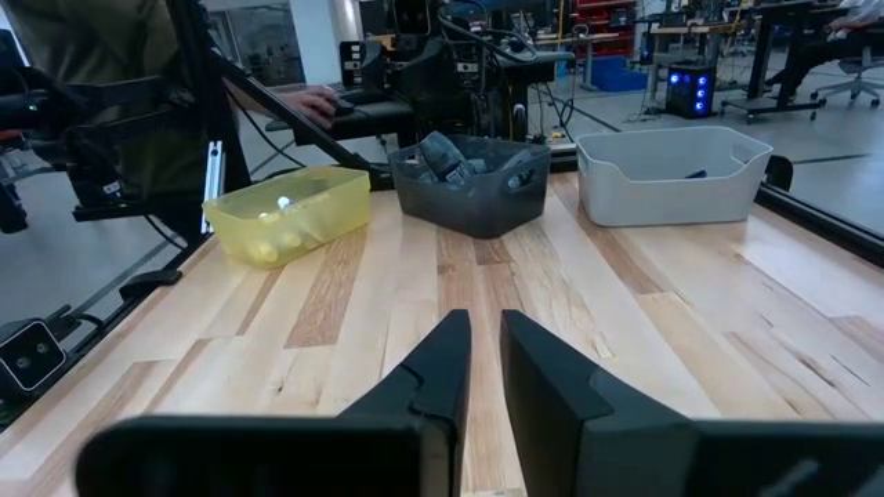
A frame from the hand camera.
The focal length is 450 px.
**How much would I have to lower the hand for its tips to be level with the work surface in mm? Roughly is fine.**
168 mm

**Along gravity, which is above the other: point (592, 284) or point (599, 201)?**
point (599, 201)

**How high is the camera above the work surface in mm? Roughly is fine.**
235 mm

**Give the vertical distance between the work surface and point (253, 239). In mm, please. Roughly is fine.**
38 mm

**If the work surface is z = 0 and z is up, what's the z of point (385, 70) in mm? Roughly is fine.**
189 mm

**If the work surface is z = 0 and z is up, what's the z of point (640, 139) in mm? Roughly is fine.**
70 mm

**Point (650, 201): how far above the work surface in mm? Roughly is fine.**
32 mm

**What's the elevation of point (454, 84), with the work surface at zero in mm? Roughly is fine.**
167 mm

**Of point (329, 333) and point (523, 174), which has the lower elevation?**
point (329, 333)

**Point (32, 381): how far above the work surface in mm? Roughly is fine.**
16 mm

